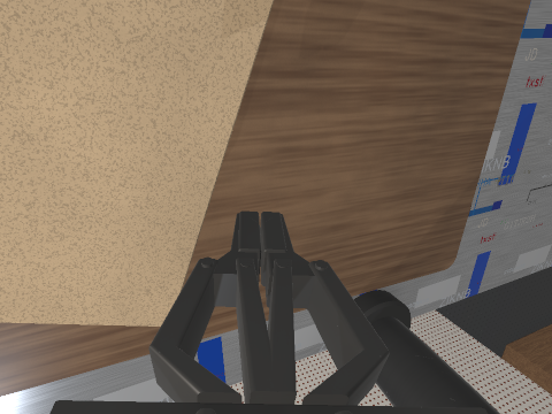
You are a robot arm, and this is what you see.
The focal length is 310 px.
The actual distance between the box at (51, 153) and the spot at pixel (496, 206) is close to 0.416 m.
The camera sees the spot at pixel (516, 289) at a depth of 1.908 m.
Along the camera's viewing axis, the box at (51, 153) is 0.111 m out.
Out of the spot at pixel (413, 66) and the spot at pixel (504, 312), closest to the camera is the spot at pixel (413, 66).
